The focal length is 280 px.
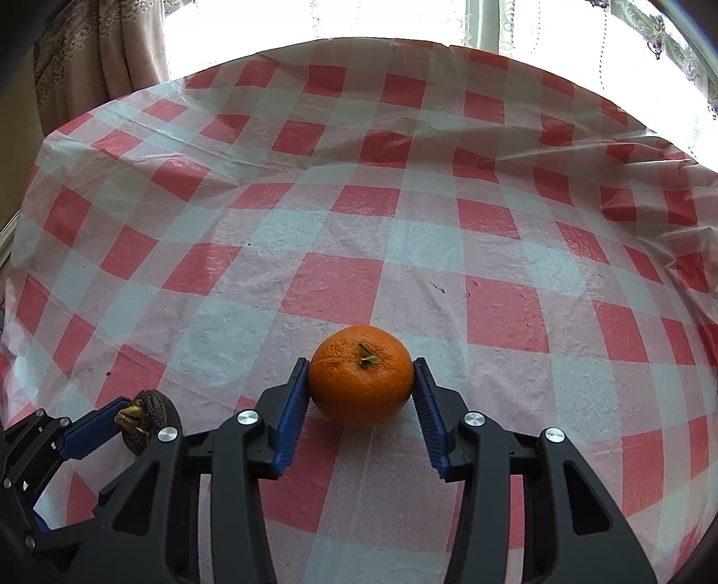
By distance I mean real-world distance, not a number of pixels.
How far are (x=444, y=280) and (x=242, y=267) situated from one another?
0.143 metres

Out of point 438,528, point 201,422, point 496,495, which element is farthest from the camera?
point 201,422

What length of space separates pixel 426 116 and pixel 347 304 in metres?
0.285

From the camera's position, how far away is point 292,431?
82mm

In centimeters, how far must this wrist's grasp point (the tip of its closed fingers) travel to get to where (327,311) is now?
4.9

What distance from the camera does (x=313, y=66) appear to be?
0.958 ft

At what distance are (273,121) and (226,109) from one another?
0.088m

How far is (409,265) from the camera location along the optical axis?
0.188m

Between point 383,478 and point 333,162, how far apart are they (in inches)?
12.43

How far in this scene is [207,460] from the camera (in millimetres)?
62

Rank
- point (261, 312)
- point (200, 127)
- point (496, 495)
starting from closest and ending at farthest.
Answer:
point (496, 495) → point (261, 312) → point (200, 127)

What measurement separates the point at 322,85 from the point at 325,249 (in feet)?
0.945

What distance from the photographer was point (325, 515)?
0.301ft

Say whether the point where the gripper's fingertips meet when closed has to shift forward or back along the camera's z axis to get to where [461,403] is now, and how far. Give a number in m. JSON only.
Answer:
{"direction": "back", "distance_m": 0.041}

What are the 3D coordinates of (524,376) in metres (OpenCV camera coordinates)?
(0.091, 0.044, 0.130)

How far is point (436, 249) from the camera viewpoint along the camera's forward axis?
0.198 m

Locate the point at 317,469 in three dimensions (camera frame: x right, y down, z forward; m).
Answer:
(-0.019, 0.077, 0.106)

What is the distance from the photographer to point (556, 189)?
27.5 cm

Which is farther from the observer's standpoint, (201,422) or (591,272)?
(591,272)

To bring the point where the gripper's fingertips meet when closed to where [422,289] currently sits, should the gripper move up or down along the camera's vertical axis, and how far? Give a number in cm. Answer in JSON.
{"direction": "up", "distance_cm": 4.2}

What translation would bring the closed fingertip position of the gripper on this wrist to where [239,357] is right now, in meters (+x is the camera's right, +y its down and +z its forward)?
(-0.070, -0.003, 0.014)

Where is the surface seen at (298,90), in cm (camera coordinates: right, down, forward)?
(-8.9, -29.6, 30.5)

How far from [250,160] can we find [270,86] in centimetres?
14.0

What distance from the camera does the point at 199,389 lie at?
12.9 centimetres

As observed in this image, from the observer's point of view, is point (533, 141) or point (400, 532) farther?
point (533, 141)

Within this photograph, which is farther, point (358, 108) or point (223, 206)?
point (358, 108)

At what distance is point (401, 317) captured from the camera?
15.9 centimetres
